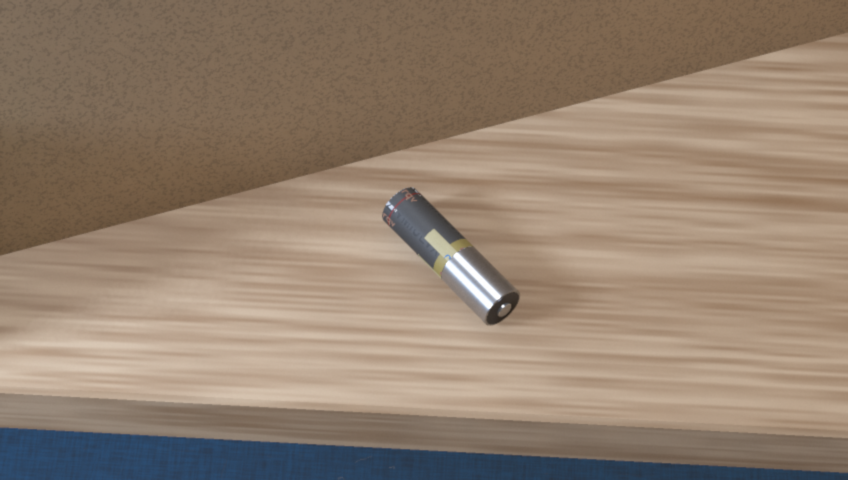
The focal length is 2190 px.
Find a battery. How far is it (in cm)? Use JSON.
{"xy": [451, 256], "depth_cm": 85.7}
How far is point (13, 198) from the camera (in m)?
0.851
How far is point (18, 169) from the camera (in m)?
0.839
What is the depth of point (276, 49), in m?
0.833
